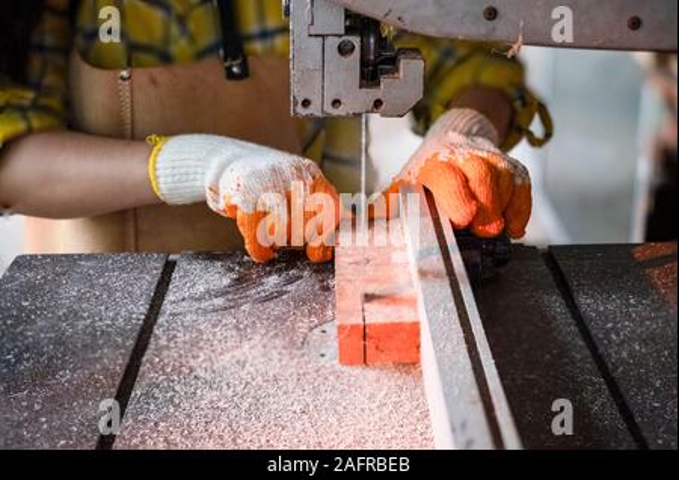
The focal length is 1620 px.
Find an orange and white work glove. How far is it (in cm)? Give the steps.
Location: (251, 190)
Endpoints: (150, 142), (335, 228)
Apparent size = √((335 − 150)² + (228 − 142)²) = 204 px
Physical size ≈ 19.2 cm
Depth = focal length × physical size / apparent size = 1620 × 19.2 / 204 = 152.5 cm
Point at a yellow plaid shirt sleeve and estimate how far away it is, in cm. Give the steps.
Location: (476, 73)
Endpoints: (397, 43), (551, 121)
Apparent size = √((551 − 397)² + (121 − 43)²) = 173 px
Physical size ≈ 19.2 cm
Depth = focal length × physical size / apparent size = 1620 × 19.2 / 173 = 179.8 cm
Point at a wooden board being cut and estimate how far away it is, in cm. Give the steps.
Location: (376, 299)
Endpoints: (373, 222), (379, 363)
Apparent size = √((379 − 373)² + (363 − 222)²) = 141 px
Physical size ≈ 12.2 cm
Depth = focal length × physical size / apparent size = 1620 × 12.2 / 141 = 140.2 cm
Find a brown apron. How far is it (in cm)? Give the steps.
Location: (168, 116)
Endpoints: (29, 252), (285, 59)
Apparent size = √((285 − 29)² + (252 − 59)²) = 321 px
Physical size ≈ 34.4 cm
Depth = focal length × physical size / apparent size = 1620 × 34.4 / 321 = 173.6 cm
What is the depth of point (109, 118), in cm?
170.1
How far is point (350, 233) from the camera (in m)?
1.526
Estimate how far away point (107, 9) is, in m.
1.649
